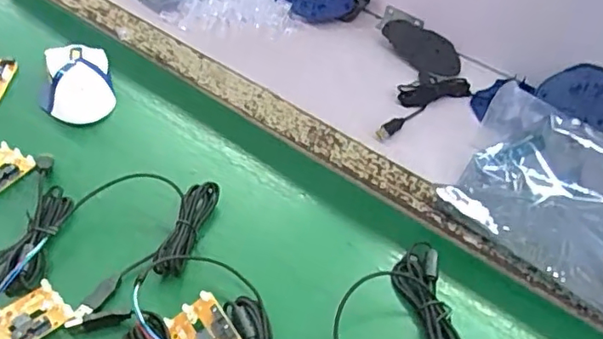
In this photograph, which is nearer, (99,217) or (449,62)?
(99,217)

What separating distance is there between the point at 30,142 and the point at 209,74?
212 millimetres

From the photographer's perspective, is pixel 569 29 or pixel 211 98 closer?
pixel 211 98

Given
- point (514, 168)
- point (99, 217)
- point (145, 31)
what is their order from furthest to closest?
point (145, 31) → point (514, 168) → point (99, 217)

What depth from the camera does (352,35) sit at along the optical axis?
0.775 m

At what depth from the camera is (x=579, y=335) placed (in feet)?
1.540

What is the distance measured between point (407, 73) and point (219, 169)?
292 mm

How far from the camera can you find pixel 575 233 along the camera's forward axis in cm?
52.5

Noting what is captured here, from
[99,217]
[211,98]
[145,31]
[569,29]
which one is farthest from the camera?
[569,29]

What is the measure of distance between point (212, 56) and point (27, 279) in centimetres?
36.7

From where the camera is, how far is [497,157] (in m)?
0.582

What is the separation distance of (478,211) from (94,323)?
343mm

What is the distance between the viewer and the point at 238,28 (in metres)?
0.773

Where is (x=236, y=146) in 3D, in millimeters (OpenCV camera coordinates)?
(-68, -23, 601)

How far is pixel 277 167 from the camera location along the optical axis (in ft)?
1.920

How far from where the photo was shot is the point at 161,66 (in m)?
0.692

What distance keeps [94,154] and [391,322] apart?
13.32 inches

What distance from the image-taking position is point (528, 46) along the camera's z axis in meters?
1.032

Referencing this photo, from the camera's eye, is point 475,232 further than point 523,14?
No

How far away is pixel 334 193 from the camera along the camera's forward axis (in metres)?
0.561

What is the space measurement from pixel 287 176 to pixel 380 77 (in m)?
0.204

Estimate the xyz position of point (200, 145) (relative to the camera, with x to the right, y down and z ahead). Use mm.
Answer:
(-107, -25, 601)

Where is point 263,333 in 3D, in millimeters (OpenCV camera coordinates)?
(-29, 126, 425)
